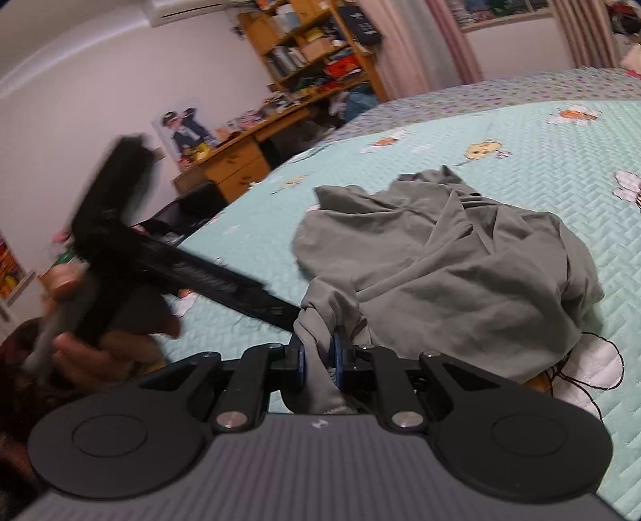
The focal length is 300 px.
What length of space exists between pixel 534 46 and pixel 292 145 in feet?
7.268

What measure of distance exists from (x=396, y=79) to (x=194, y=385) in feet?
8.809

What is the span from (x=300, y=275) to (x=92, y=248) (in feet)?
1.032

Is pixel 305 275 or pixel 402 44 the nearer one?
pixel 305 275

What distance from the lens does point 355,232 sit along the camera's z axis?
456mm

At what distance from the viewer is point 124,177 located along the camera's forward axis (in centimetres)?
17.1

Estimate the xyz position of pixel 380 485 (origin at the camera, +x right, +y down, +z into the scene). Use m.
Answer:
(0.009, 0.036, 0.038)

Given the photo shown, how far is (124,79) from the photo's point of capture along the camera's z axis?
163.7 centimetres

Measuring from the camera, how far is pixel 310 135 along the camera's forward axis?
2.458 m

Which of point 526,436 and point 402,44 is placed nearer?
point 526,436

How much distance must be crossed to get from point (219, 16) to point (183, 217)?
86.01 inches

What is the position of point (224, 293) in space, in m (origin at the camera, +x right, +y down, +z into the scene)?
(-0.064, 0.021, 0.187)

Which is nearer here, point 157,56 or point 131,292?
point 131,292

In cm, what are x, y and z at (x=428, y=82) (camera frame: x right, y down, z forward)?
(86.3, -145.7, 200.7)

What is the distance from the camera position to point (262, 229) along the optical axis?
708 mm

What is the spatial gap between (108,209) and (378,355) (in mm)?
192

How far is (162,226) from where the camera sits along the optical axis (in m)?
1.729

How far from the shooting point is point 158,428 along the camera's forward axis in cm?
4.7

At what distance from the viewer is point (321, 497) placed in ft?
0.117

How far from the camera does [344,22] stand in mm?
1823

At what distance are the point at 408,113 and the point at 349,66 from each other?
129.1 centimetres

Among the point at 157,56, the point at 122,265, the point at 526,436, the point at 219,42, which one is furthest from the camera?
the point at 219,42

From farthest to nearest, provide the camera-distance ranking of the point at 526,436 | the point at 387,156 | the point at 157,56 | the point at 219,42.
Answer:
the point at 219,42
the point at 157,56
the point at 387,156
the point at 526,436
